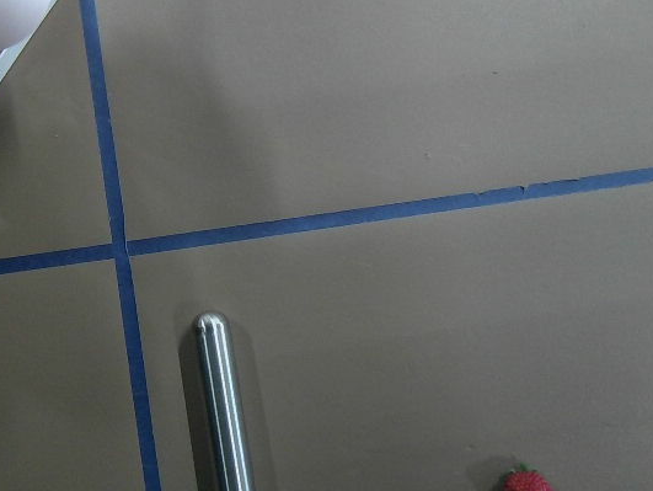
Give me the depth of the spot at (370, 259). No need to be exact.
Somewhere near 373 mm.
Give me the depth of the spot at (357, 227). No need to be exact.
Somewhere near 372 mm.
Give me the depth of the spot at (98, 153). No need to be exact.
Somewhere near 363 mm.
